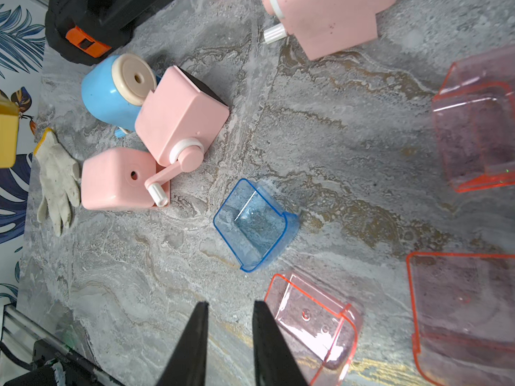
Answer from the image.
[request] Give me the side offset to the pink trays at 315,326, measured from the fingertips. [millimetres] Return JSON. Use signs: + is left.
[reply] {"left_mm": -62}
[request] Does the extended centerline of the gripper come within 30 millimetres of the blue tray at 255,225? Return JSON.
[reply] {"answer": false}
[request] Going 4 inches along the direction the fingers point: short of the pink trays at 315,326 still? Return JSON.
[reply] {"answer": false}
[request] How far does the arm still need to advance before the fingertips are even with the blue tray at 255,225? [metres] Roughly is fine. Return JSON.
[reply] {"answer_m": 0.12}
